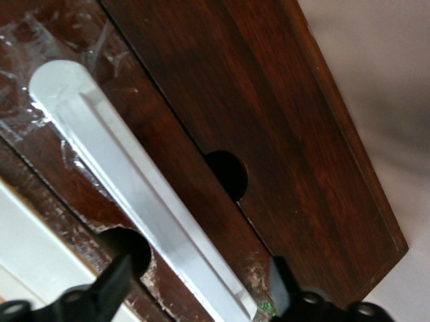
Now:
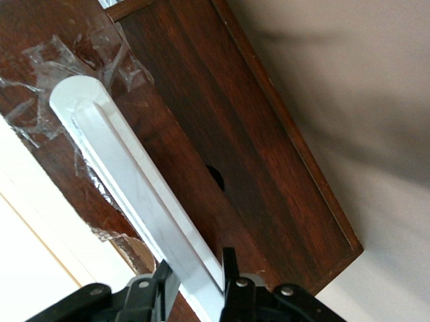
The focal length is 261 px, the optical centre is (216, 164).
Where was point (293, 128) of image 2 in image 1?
[336, 98]
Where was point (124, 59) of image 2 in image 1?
moved
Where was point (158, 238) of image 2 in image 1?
moved
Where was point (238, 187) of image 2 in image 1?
[267, 180]
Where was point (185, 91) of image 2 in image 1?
[193, 41]
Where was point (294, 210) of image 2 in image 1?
[335, 206]
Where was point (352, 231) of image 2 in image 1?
[398, 227]
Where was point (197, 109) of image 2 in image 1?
[210, 69]
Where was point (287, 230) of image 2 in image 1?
[326, 232]
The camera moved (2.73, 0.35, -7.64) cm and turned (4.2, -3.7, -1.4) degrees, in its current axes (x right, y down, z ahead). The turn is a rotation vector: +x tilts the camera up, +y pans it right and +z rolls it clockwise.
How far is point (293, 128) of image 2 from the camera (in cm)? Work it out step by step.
Match in image 1: (336, 98)
Lens distortion: small
Corrected for the turn = (336, 98) rotated by (-4.2, 3.7, 1.4) degrees = (356, 119)
Disparity in x = 356 − 293 = 63 px
Pixels from centre = 356 − 216 = 140 px
Depth = (focal length × move right − pixels from centre × move ahead) ÷ disparity = (261 × 2.73 − 140 × (-7.64)) ÷ 63 = (712.53 − (-1069.6)) ÷ 63 = 1782.13 ÷ 63 = 28.3 cm
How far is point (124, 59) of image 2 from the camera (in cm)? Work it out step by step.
Match in image 1: it moved, so can't triangulate
Depth ≈ 15.2 cm
